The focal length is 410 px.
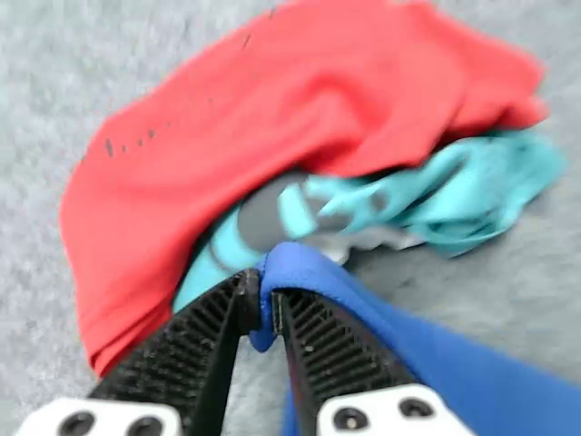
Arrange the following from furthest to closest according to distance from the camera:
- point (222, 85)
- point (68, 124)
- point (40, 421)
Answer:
point (68, 124) → point (222, 85) → point (40, 421)

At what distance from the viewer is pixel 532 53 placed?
27.5 centimetres

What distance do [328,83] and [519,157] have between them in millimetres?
113

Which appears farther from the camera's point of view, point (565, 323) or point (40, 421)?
point (565, 323)

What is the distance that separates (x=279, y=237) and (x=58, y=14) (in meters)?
0.235

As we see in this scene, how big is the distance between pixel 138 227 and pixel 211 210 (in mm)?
32

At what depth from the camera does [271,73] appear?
187mm

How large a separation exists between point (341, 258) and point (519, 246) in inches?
4.11

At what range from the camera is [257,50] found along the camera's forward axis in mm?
198

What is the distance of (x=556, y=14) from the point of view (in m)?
0.288

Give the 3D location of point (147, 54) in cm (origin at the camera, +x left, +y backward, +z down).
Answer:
(8.3, -26.1, -9.9)

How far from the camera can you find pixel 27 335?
7.78 inches

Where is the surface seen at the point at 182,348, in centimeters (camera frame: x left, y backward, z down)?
(2.2, -9.3, 3.1)

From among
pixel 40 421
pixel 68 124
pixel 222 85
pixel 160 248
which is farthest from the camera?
pixel 68 124

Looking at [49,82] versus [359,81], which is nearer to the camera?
[359,81]

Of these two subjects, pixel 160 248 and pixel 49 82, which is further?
pixel 49 82

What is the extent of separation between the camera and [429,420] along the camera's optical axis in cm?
7.1

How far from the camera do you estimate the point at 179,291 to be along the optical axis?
175mm

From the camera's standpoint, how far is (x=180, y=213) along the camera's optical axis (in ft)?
0.540

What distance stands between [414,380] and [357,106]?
122 mm

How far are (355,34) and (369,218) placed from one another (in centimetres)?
8.8

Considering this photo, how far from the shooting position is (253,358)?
20.6 cm

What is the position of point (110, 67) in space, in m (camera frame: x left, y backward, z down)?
(0.104, -0.256, -0.089)
